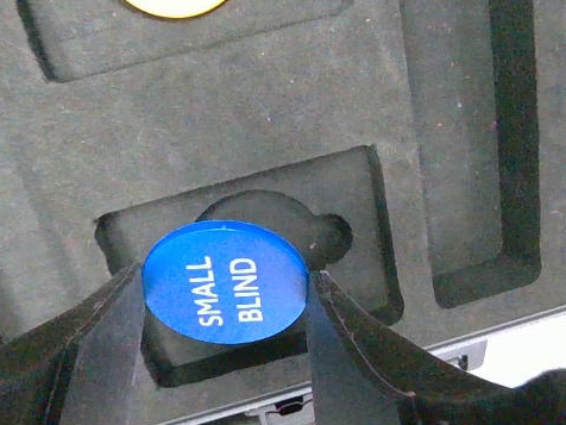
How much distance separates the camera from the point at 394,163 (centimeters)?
~16.5 cm.
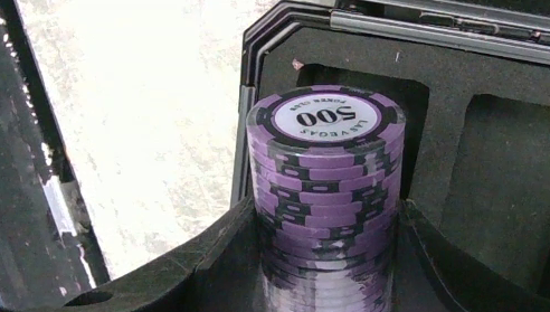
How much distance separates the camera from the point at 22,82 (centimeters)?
~24.3 cm.
